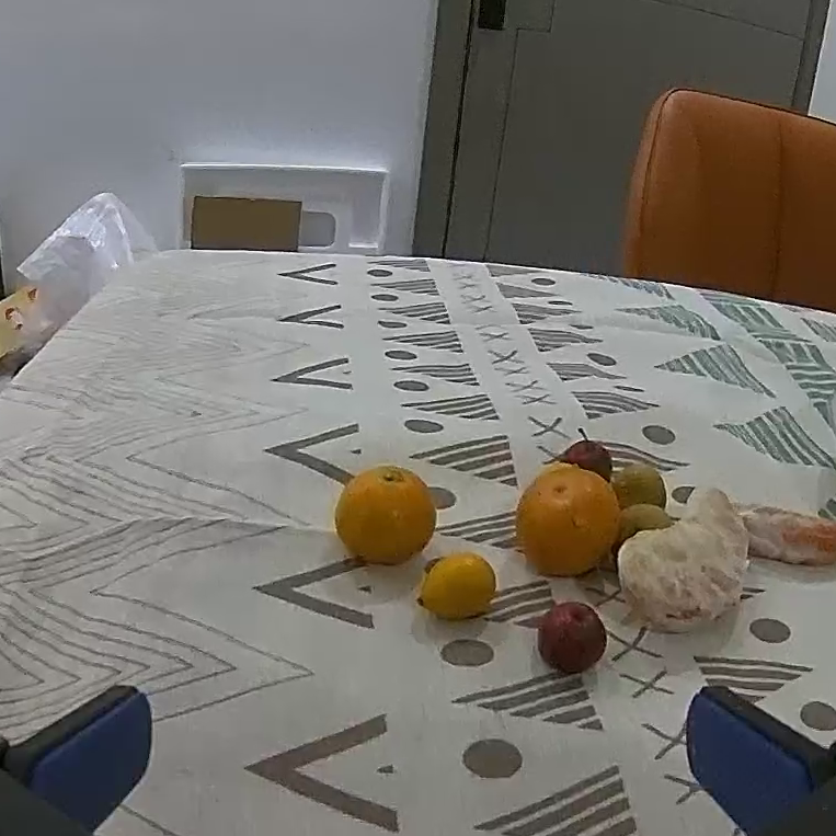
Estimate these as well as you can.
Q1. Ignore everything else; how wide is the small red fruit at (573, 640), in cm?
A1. about 2.4 centimetres

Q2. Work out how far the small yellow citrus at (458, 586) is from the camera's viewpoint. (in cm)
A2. about 29.5 centimetres

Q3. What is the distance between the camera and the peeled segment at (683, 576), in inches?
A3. about 11.8 inches

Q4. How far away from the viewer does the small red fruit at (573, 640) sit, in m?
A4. about 0.279 metres

